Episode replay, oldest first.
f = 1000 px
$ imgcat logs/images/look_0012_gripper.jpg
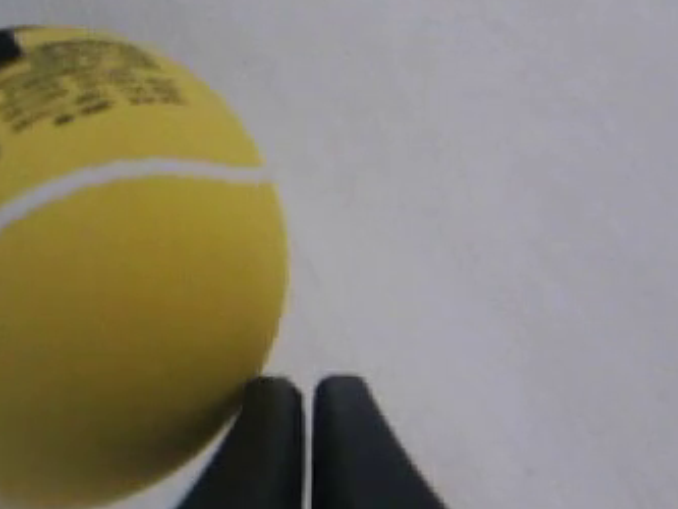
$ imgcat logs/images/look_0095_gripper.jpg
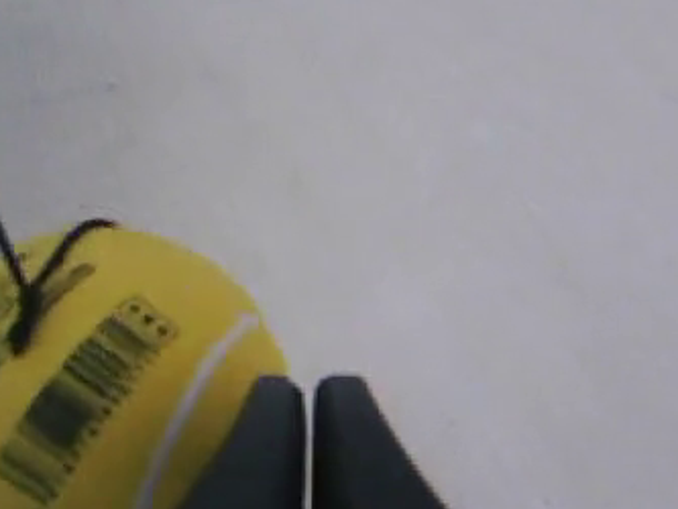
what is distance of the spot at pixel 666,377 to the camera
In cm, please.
around 22.4 cm
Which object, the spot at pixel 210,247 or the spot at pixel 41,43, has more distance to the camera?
the spot at pixel 41,43
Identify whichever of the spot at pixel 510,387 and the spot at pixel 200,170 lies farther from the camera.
the spot at pixel 200,170
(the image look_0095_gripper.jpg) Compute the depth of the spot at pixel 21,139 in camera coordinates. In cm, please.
around 29.6 cm
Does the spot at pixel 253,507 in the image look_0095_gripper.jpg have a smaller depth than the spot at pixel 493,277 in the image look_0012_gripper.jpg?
yes
